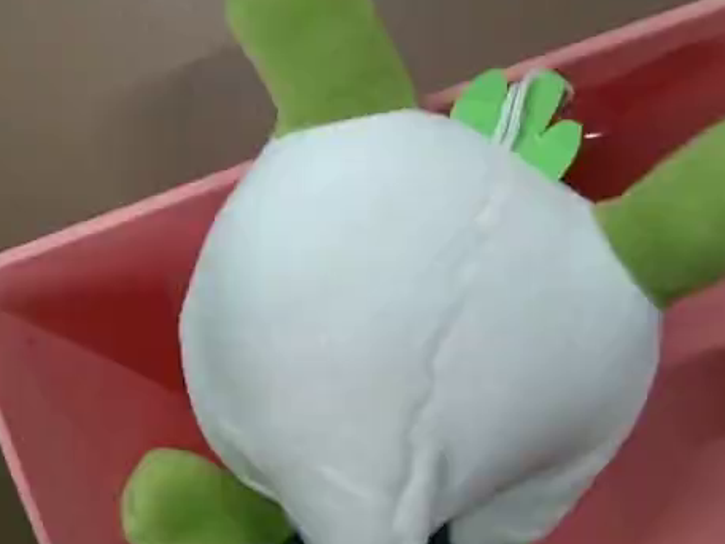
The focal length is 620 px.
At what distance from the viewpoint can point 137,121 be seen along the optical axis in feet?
0.950

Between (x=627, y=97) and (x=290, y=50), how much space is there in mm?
96

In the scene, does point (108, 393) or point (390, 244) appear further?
point (108, 393)

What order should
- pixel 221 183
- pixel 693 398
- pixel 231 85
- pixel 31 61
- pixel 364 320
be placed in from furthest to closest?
pixel 31 61 > pixel 231 85 > pixel 693 398 > pixel 221 183 > pixel 364 320

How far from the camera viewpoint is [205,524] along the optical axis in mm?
138

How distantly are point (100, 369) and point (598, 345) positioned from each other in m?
0.188

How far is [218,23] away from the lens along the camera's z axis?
27.7cm

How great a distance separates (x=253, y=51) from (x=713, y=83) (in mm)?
128

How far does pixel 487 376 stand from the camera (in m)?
0.121

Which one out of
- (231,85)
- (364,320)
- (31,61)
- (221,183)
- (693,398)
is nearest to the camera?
(364,320)

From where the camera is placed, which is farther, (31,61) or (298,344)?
(31,61)

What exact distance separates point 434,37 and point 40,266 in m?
0.169

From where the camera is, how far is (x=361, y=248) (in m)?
0.124

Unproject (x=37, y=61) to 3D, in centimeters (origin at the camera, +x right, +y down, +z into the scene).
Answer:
(-14.8, -9.6, 30.0)

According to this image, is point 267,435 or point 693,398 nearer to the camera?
point 267,435

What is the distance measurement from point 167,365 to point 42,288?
0.071m

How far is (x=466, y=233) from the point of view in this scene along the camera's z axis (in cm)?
12.6

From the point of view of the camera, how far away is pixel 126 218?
18.2cm

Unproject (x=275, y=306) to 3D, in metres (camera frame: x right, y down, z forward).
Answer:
(-0.017, 0.007, 0.124)

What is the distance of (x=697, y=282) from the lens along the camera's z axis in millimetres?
130

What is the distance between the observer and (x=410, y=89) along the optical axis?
0.148 metres

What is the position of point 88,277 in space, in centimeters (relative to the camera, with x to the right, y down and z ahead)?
(-9.1, 0.2, 21.5)

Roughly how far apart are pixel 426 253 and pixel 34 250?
0.422ft
